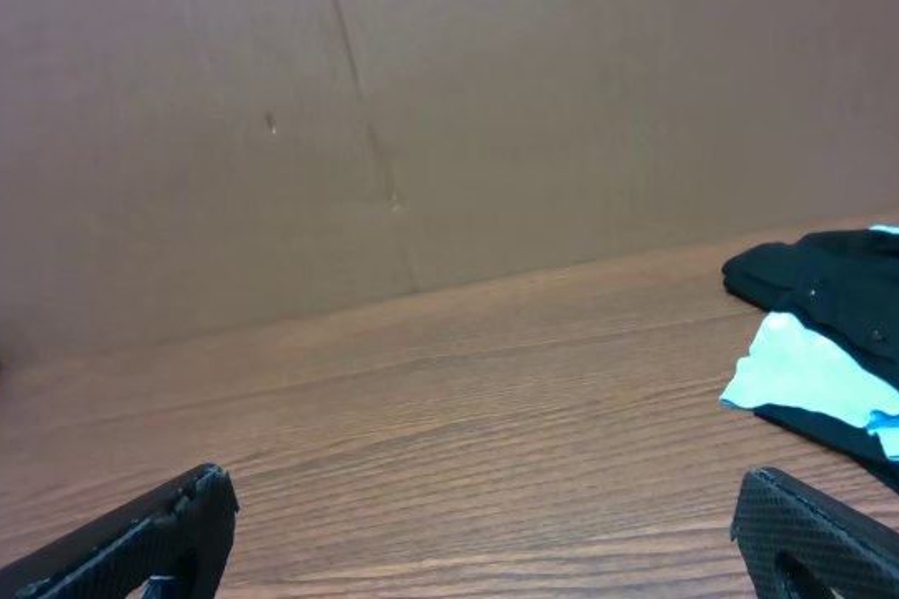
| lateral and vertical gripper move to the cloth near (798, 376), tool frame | 209 millimeters to the right / 127 millimeters down |
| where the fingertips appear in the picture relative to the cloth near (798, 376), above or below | below |
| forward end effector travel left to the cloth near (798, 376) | 236 millimeters |
